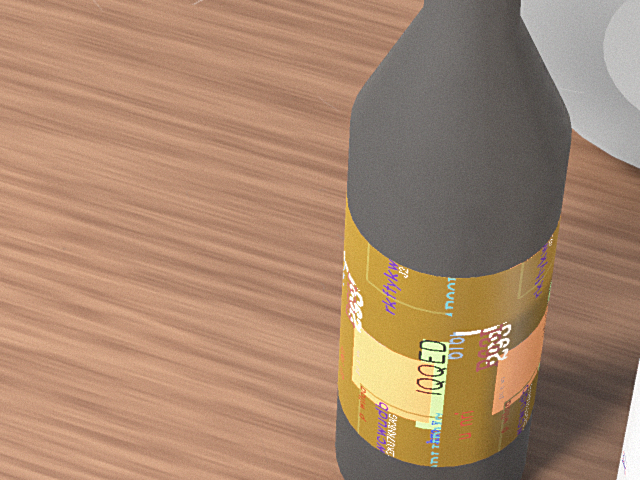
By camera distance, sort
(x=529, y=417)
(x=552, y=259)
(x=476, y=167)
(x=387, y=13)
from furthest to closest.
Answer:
(x=387, y=13)
(x=529, y=417)
(x=552, y=259)
(x=476, y=167)

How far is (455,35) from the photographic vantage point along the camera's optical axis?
2.665 ft

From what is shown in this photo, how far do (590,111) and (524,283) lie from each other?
244 millimetres

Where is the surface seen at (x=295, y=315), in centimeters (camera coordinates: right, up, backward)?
(-1.0, -3.1, -104.9)

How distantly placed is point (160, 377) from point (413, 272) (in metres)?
0.19

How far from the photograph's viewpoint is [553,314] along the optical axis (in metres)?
1.05

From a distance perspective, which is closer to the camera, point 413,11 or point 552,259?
point 552,259

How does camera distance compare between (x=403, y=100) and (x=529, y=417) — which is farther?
(x=529, y=417)

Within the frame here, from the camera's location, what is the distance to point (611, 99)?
112.4cm

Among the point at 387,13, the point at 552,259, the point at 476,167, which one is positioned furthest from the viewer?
the point at 387,13

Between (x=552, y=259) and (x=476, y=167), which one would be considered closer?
(x=476, y=167)

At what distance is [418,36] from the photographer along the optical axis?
82.6 centimetres

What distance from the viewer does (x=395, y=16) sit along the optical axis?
1167 millimetres

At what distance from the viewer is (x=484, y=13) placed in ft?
2.64

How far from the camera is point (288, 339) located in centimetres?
104.0

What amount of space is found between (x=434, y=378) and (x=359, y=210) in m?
0.08

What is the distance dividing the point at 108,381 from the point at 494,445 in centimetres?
16.9

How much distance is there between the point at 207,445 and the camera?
1.00 metres

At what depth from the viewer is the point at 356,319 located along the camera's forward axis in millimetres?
915

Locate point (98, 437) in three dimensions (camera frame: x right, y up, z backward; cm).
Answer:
(-8.8, -7.9, -100.5)

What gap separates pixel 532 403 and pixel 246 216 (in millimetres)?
181

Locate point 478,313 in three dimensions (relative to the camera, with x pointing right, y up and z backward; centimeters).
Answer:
(5.5, -2.6, -88.3)

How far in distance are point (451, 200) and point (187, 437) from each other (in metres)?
0.21
